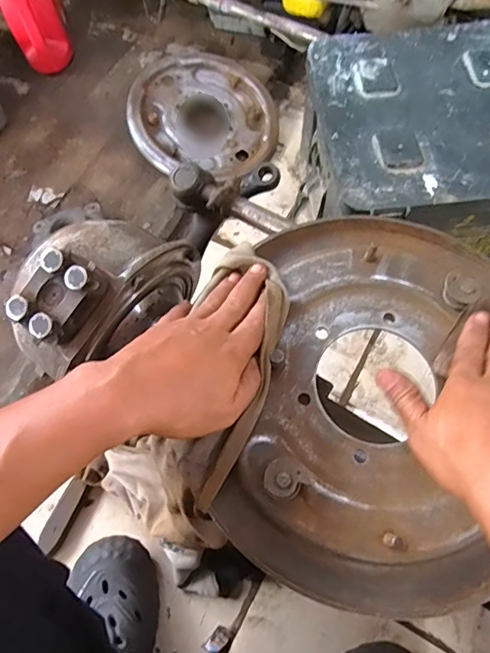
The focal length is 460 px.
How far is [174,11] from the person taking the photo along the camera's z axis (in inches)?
41.88

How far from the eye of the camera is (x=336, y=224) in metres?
0.415

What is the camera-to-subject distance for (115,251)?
15.88 inches

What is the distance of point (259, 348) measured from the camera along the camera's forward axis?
34.6 cm

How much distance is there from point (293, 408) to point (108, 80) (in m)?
0.964

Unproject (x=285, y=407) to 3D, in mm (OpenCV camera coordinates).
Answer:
(31, 62, 349)

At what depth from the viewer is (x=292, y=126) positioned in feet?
3.132

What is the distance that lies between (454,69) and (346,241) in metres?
0.480

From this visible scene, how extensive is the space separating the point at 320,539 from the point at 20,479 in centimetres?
19.4

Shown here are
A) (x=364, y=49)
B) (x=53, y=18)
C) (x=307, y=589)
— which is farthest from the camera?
(x=53, y=18)

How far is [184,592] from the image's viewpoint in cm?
61.1

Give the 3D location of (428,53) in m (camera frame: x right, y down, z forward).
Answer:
(0.286, -0.425, 0.713)

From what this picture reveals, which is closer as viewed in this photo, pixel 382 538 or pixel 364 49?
pixel 382 538

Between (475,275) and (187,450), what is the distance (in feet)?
0.934

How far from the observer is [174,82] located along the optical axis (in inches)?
35.93

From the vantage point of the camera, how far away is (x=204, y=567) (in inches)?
23.91

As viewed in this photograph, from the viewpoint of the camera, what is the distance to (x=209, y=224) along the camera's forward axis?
513 mm

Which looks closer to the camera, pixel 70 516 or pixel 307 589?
pixel 307 589

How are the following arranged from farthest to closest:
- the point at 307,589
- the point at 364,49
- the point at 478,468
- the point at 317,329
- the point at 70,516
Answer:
1. the point at 364,49
2. the point at 70,516
3. the point at 317,329
4. the point at 307,589
5. the point at 478,468

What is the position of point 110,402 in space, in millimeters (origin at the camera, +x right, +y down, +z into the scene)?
(-78, 44, 264)

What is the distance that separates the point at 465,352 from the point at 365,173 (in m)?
0.367

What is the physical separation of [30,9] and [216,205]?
2.456 ft

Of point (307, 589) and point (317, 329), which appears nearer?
point (307, 589)
